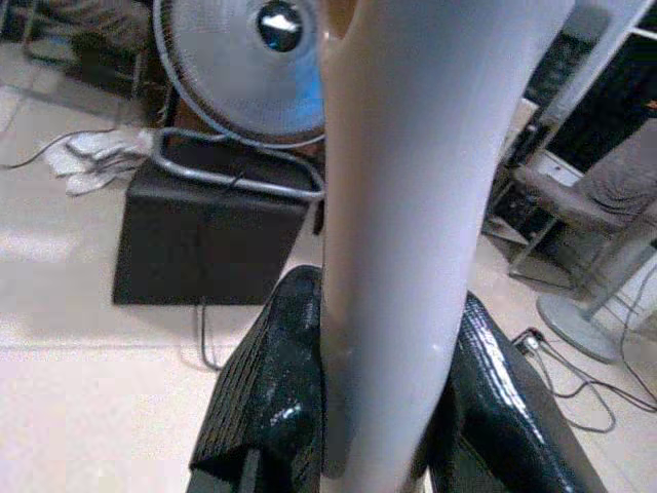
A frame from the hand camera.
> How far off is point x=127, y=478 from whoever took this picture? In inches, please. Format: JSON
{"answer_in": 26}
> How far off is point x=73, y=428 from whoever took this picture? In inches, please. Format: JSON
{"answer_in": 27}
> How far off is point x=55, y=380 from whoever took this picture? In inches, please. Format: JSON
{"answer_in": 29}
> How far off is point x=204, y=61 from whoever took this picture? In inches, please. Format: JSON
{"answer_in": 30}
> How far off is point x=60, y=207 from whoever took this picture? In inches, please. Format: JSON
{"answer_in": 40}
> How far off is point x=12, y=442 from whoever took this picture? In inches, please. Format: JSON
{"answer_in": 25}
